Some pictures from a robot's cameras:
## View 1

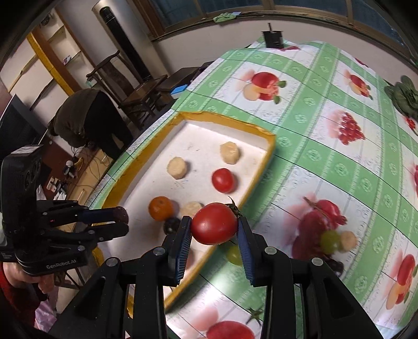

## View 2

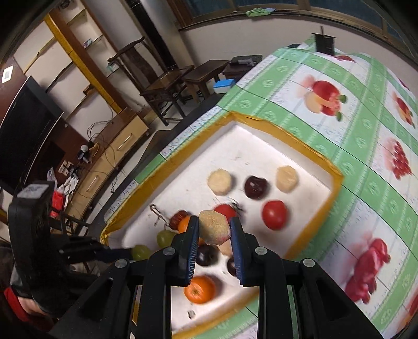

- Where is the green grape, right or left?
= left
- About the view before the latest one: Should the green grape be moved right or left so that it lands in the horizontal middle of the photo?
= left
